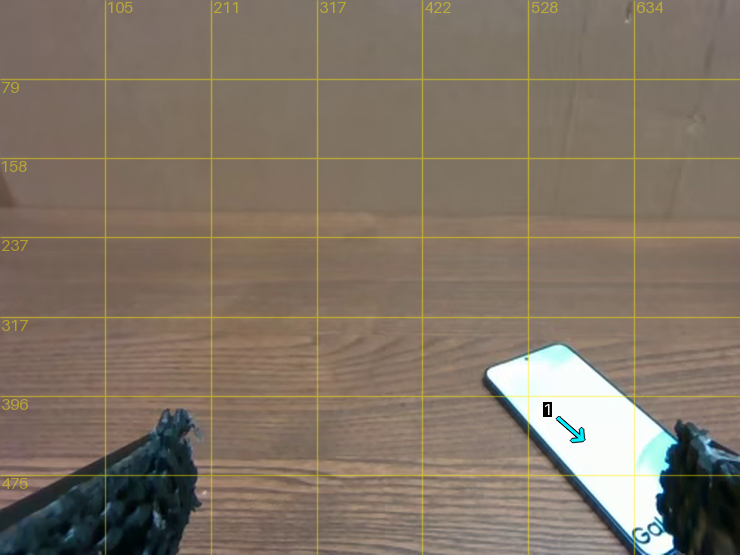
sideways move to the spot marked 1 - right 89 millimetres
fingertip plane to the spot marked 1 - 160 millimetres
